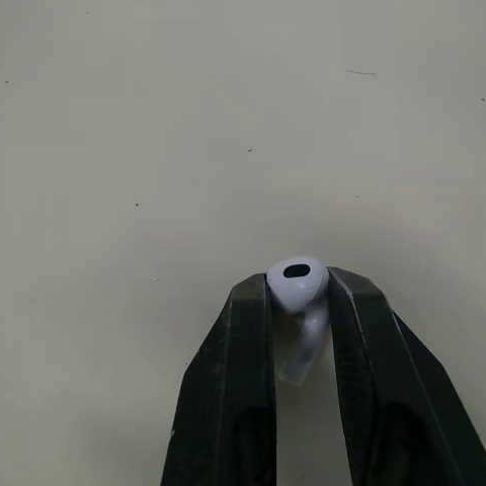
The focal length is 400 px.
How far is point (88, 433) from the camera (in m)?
0.09
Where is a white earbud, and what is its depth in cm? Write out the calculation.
Pixel: (299, 280)
Endpoints: (295, 259), (310, 368)
Size in the image = √((310 − 295)² + (368 − 259)²) = 110 px
Real size ≈ 2.6 cm
Distance = focal length × real size / size in the image = 400 × 2.6 / 110 = 9.5 cm
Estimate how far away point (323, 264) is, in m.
0.10
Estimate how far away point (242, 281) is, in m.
0.09
